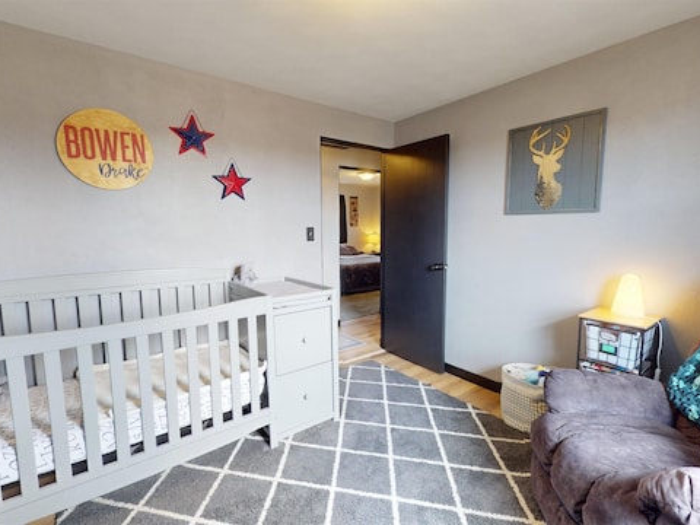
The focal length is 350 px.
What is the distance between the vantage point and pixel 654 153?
5.79 ft

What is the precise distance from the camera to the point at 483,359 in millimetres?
2676

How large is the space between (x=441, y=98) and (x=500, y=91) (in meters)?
0.44

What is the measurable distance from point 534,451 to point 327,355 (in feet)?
3.91

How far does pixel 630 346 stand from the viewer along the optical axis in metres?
1.68

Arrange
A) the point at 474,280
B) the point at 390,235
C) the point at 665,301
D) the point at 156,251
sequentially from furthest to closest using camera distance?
1. the point at 390,235
2. the point at 474,280
3. the point at 156,251
4. the point at 665,301

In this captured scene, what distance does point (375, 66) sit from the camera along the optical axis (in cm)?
215

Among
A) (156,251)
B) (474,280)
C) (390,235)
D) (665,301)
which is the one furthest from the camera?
(390,235)

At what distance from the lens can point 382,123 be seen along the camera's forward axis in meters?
3.22

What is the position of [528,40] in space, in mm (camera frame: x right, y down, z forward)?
(952, -1178, 1817)

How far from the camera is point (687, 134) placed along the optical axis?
1654 mm

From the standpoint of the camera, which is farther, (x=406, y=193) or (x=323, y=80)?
(x=406, y=193)

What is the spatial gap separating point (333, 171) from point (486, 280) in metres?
2.35

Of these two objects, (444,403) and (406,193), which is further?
(406,193)

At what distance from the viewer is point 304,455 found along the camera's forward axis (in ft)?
6.19

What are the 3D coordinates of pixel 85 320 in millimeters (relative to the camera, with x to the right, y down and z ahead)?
(-1469, 321, 2041)

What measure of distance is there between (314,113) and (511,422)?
2599 mm

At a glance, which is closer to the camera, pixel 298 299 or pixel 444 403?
pixel 298 299

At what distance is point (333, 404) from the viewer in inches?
87.2

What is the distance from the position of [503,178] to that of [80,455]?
2756mm

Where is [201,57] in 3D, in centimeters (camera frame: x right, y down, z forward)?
(-85, -120, 210)

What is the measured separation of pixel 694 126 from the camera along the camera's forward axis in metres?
1.63

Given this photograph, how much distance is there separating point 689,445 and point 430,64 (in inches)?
86.9
